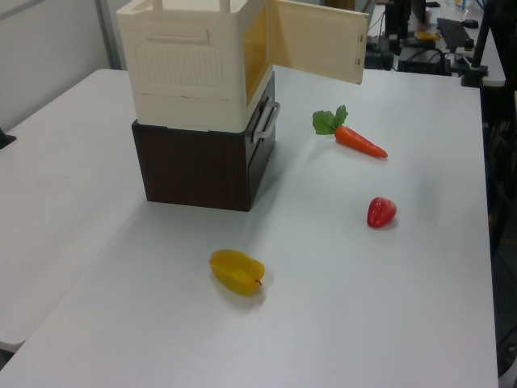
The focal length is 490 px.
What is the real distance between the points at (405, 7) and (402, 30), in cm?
9.4
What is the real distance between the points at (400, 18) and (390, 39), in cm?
4.6
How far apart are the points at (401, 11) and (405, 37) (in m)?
0.105
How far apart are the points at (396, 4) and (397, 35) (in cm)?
6.8
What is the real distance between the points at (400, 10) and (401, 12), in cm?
0.6
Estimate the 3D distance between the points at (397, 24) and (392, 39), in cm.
4.0
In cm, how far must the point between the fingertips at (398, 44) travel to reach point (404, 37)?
4.4
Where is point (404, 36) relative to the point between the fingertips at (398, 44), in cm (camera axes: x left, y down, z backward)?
-2.1, -2.5, -2.8
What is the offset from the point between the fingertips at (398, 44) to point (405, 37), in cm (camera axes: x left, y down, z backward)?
-2.5, -2.3, -2.8
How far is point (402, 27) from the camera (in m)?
1.130
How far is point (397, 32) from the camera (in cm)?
104.5
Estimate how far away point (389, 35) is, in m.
1.054
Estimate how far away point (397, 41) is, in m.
1.061
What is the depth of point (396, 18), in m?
1.016
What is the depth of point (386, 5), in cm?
101.6
